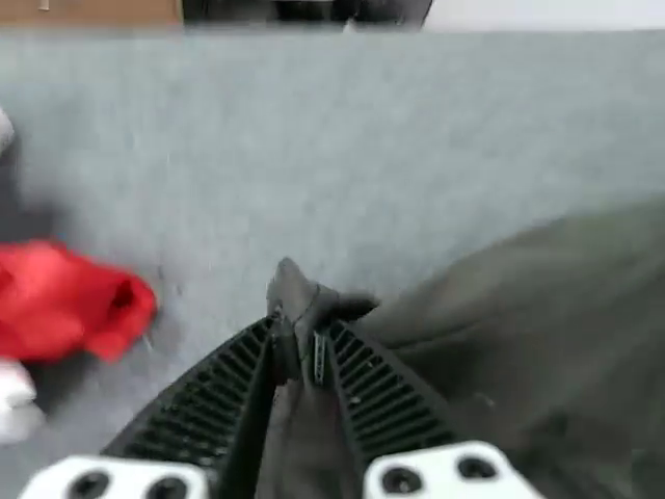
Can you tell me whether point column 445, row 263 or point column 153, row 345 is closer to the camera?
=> Point column 153, row 345
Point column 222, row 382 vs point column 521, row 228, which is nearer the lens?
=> Point column 222, row 382
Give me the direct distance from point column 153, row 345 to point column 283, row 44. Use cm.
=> Approx. 29.5 centimeters
